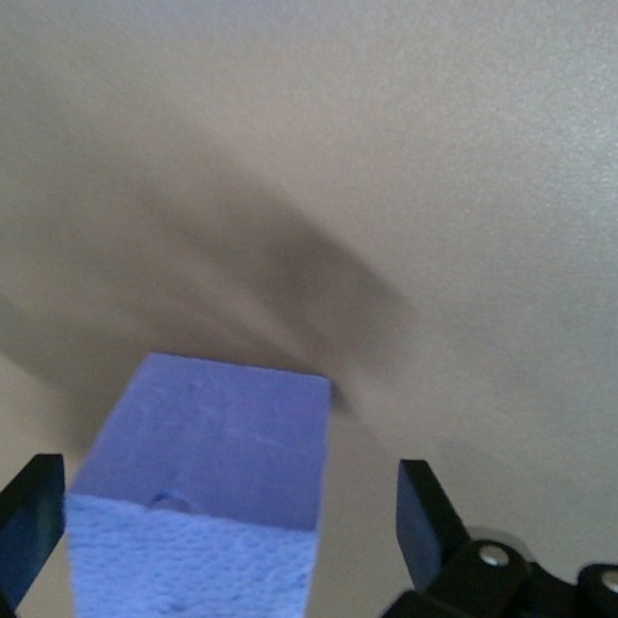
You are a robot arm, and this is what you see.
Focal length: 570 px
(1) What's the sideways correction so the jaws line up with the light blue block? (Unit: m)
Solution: 0.007 m left
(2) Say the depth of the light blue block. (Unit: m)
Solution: 0.129 m
